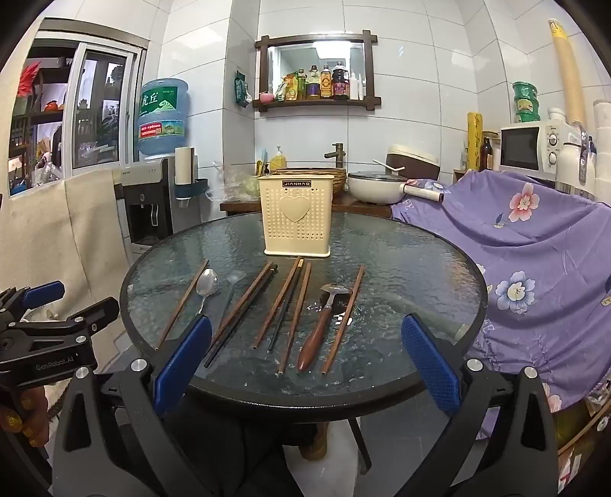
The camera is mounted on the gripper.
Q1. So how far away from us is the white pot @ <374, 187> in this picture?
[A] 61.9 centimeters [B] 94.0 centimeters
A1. B

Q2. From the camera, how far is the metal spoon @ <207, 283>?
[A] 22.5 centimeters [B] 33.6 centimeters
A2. B

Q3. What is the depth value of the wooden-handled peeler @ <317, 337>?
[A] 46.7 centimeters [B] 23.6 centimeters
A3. B

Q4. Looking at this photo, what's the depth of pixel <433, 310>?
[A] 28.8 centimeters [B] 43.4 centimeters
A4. A

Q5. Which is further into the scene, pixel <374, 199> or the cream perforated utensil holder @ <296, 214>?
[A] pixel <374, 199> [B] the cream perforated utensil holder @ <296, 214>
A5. A

